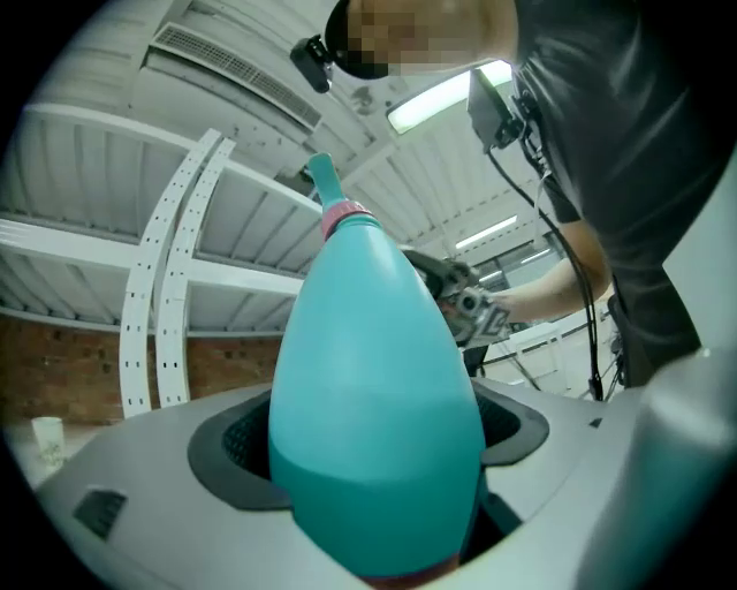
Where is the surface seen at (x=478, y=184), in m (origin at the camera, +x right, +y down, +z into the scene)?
(1.509, -1.611, 2.065)

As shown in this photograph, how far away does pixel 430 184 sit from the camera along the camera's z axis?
6.485 feet

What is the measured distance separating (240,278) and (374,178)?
190.3cm

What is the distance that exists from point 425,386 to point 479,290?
191 millimetres

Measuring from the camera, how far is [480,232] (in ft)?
9.075

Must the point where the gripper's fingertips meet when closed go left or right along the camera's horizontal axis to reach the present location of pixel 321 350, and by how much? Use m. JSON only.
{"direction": "left", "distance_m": 0.029}

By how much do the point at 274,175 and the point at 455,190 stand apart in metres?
2.263

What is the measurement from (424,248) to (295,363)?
10.756 ft

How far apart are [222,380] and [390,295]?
3.541 feet

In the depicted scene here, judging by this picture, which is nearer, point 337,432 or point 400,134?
point 337,432

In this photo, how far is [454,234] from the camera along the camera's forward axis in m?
3.157

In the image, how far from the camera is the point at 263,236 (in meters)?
0.832

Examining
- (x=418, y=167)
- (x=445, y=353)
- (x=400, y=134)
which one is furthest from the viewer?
(x=418, y=167)

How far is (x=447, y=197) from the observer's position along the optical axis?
2.257m

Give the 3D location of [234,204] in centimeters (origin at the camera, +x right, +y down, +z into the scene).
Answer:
(-60.3, -39.3, 58.2)

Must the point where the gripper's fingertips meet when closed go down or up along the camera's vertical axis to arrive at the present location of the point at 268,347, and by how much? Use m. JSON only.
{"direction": "down", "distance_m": 0.268}

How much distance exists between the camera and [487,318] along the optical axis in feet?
0.635

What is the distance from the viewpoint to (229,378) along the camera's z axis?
2.323 ft

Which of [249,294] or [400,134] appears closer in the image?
[249,294]

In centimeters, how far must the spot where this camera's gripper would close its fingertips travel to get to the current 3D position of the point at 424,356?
5.5

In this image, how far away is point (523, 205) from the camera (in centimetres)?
232.8

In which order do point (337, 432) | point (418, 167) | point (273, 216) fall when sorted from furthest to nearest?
point (418, 167) > point (273, 216) > point (337, 432)

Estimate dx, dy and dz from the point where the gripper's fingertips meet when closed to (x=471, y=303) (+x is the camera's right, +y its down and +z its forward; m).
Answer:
(0.116, -0.043, 0.096)

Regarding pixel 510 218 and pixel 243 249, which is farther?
pixel 510 218

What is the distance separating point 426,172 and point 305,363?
2.366m

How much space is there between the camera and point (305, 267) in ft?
4.094

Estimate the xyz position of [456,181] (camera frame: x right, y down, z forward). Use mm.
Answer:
(1104, -1538, 1977)
